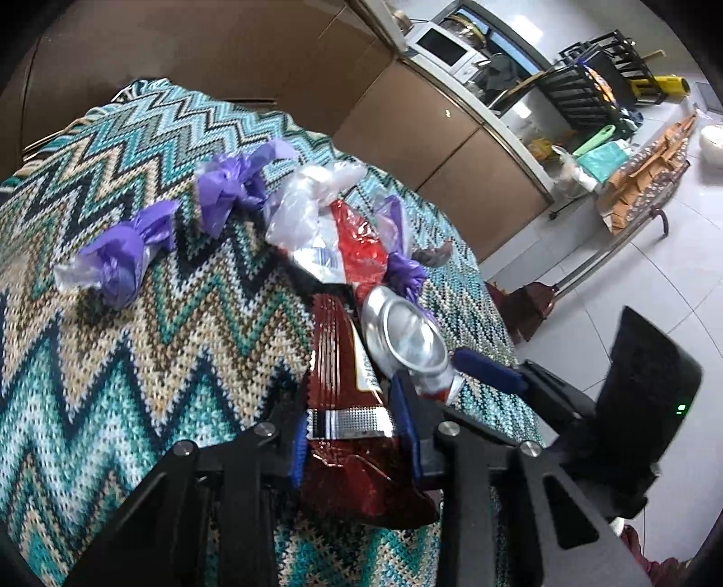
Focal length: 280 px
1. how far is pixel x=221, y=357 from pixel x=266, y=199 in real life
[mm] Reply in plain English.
As the crow flies, pixel x=266, y=199 to pixel x=221, y=357 is 116 mm.
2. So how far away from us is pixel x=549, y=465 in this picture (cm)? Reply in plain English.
Measured from the camera, pixel x=549, y=465 is 5.5 cm away.
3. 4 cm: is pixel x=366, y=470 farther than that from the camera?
yes
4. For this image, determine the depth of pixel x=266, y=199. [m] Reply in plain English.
From where the picture was taken, pixel x=266, y=199 is about 0.181 m away.
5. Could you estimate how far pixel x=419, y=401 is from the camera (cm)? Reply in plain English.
The camera is separated from pixel x=419, y=401 by 9.7 cm.
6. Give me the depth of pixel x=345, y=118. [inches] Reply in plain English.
Pixel x=345, y=118 appears at a camera distance of 39.5 in.
